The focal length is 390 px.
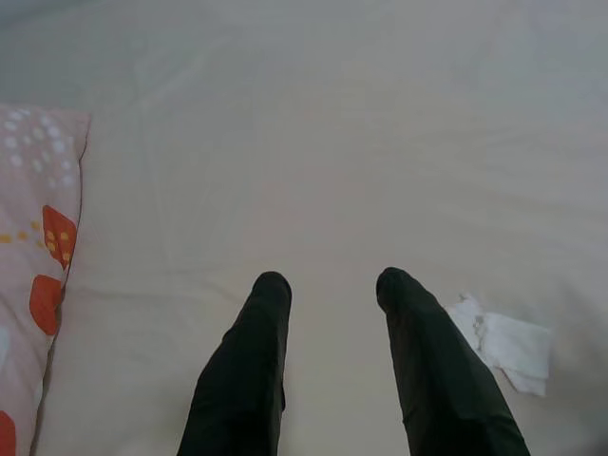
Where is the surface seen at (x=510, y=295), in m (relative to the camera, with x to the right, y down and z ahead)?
(0.175, 0.061, 0.332)

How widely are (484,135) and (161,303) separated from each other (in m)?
0.388

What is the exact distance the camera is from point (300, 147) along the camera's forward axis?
0.459m

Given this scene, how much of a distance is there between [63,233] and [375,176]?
1.182ft

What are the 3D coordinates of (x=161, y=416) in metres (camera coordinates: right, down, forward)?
(-0.128, 0.168, 0.338)

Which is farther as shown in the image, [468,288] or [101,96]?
[101,96]

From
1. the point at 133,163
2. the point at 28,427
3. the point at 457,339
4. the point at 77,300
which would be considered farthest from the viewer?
the point at 133,163

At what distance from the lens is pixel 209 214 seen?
436mm

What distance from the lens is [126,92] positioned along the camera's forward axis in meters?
0.572

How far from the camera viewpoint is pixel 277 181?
1.443 feet

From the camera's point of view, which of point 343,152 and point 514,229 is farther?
point 343,152

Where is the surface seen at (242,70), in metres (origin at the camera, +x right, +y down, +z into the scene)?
(-0.093, -0.221, 0.551)

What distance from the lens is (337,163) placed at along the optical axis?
0.438 metres

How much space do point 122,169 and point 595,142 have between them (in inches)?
21.48

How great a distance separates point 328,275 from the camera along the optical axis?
14.67 inches

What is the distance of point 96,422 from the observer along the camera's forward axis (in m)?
0.347

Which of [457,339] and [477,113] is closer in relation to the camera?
[457,339]

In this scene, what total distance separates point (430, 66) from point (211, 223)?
1.102 ft

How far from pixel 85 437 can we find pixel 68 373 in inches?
2.55

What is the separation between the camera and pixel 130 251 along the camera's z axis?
432 mm

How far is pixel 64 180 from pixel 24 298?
0.166 m

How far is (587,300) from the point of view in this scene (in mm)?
321

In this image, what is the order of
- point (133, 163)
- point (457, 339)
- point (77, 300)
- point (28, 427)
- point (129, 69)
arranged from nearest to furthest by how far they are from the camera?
point (457, 339), point (28, 427), point (77, 300), point (133, 163), point (129, 69)
